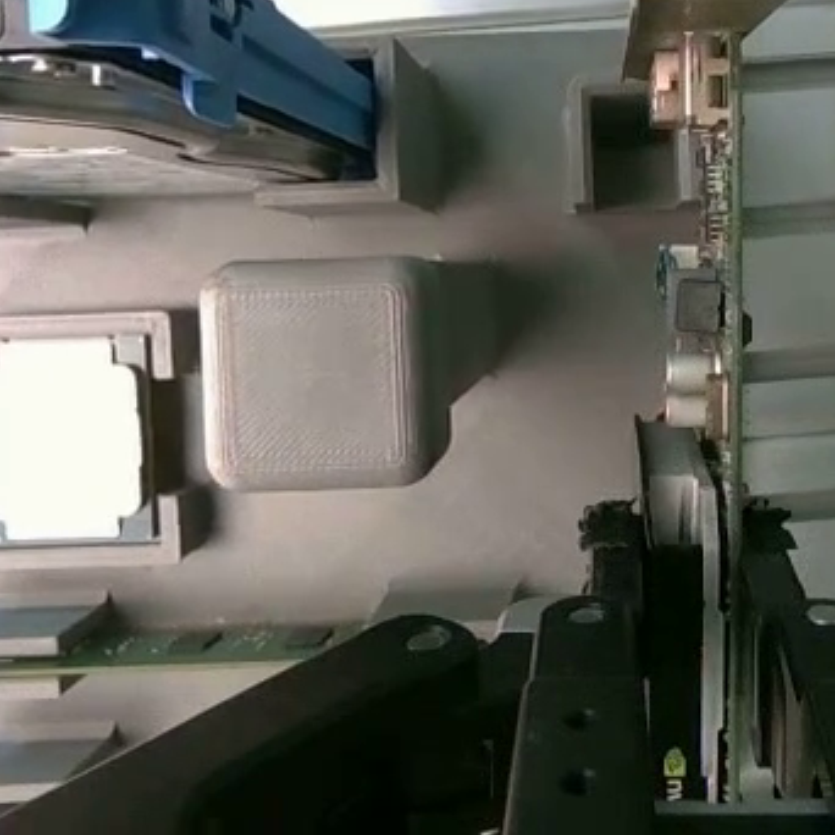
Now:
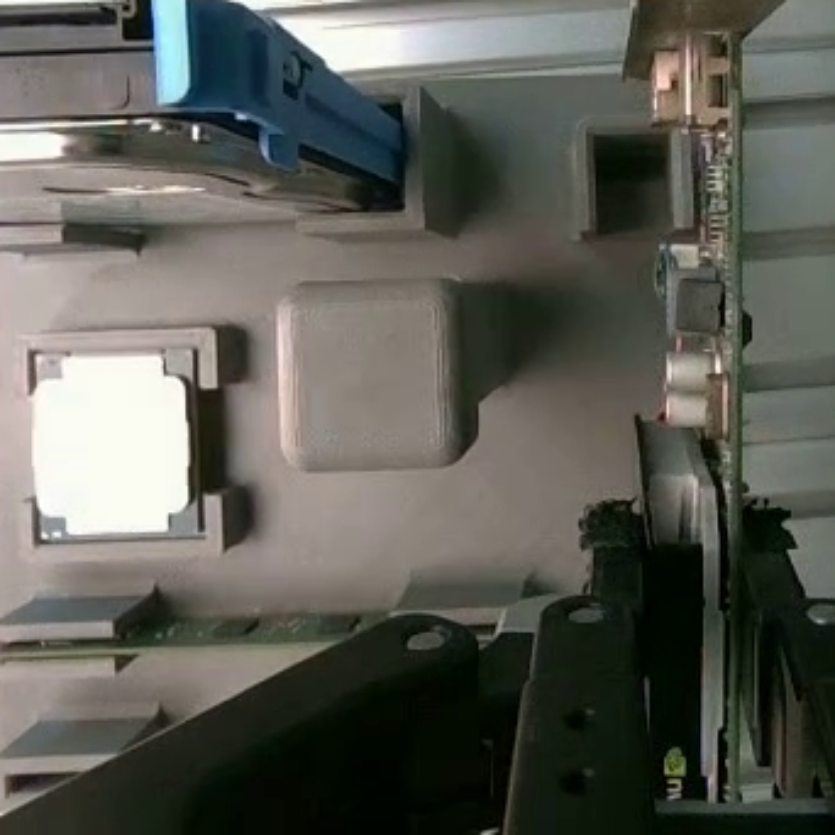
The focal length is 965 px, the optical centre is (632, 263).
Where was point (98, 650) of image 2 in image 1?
[41, 669]
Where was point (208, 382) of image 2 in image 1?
[163, 371]
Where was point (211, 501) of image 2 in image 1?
[166, 503]
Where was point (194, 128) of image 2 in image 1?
[93, 69]
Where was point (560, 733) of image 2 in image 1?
on the gripper
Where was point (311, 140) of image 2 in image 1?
[254, 92]
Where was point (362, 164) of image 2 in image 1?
[323, 125]
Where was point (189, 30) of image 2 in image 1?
out of view
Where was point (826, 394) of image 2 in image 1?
out of view
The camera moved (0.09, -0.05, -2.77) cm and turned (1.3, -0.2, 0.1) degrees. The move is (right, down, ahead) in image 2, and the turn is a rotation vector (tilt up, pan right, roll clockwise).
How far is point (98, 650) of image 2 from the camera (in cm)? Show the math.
Match in image 1: (41, 669)
Lens distortion: too large to triangulate
Depth by eye ≈ 25.7 cm
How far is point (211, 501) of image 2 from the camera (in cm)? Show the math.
Match in image 1: (166, 503)
Lens distortion: small
With the camera's turn undone = (166, 503) rotated by (-1.3, 0.2, -0.1) degrees = (168, 527)
Disparity in x = 168 - 211 = -43 px
Pixels from centre = 168 - 632 = -464 px
Depth = (focal length × move right - pixels from centre × move ahead) / disparity = (965 × 0.09 - (-464) × (-2.77)) / (-43) = (86.85 - 1285.28) / (-43) = -1198.43 / (-43) = 27.9 cm
